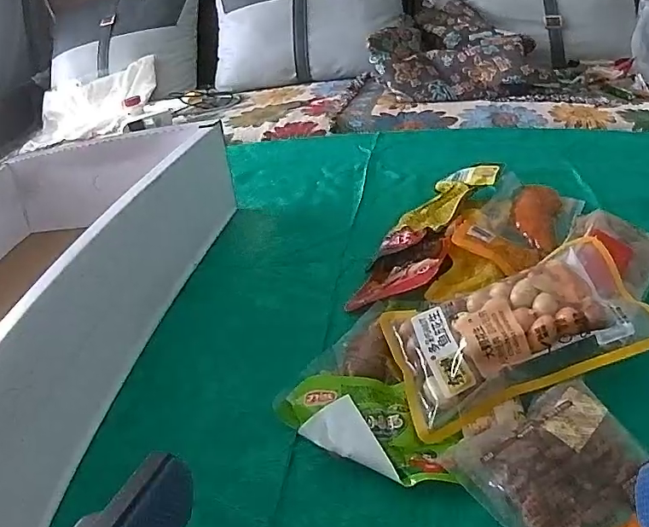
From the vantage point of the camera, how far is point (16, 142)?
151.9 cm

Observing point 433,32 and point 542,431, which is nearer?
point 542,431

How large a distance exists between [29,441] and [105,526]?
0.714 feet

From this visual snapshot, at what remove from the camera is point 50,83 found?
1.552m

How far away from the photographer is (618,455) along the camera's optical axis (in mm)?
218

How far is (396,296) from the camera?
356 millimetres

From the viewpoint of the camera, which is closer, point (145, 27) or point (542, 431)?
point (542, 431)

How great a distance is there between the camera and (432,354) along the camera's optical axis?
283 millimetres

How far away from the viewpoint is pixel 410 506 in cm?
24.0

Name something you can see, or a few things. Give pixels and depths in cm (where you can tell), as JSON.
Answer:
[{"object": "green packet", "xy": [354, 415], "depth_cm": 26.8}, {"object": "floral quilt", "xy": [456, 49]}, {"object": "long white box", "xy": [4, 334], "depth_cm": 24.3}]

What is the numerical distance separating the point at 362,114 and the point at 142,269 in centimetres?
79.6

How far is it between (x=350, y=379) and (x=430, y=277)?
0.092 m

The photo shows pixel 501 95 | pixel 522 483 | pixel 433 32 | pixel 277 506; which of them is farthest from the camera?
pixel 433 32

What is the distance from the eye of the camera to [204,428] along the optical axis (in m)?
0.308

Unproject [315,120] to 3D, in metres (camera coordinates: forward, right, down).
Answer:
(1.088, -0.024, -0.299)

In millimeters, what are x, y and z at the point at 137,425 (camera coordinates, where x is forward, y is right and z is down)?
(316, -123, 101)

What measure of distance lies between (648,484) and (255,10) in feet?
5.053

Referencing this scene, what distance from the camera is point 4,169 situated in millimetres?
558
